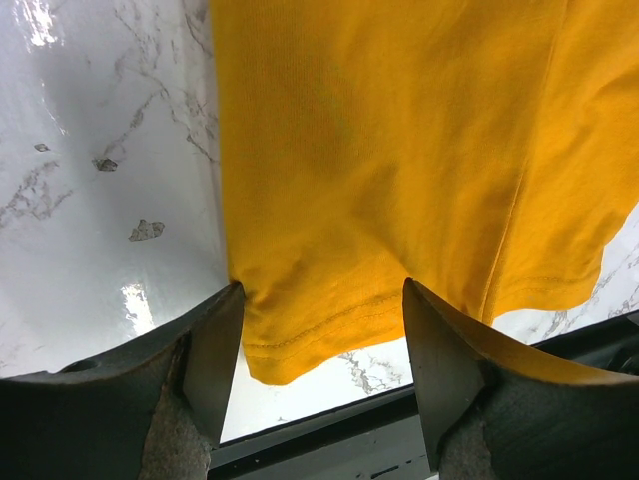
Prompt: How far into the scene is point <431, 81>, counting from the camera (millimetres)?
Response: ~128 mm.

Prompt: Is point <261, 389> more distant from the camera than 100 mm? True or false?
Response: True.

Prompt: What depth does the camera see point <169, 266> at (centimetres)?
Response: ~13.5 cm.

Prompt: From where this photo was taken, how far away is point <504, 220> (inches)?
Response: ~6.7 in.

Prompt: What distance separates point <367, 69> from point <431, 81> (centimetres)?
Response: ~2.5 cm.

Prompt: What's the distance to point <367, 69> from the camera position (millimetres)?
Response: ~116 mm.

